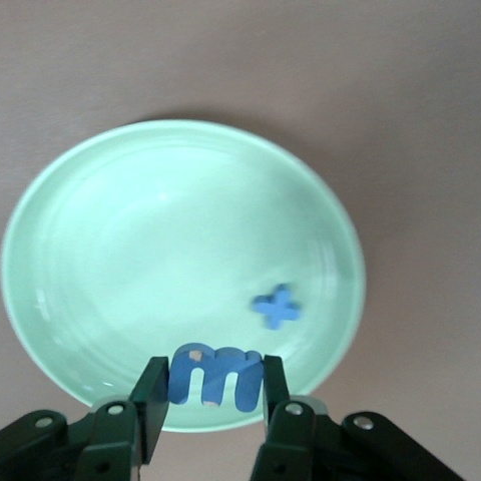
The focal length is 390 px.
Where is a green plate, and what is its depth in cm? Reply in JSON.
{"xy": [145, 241], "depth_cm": 22.7}
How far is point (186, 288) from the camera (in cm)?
24.0
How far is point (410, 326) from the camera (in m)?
0.263
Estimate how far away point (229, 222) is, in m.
0.224
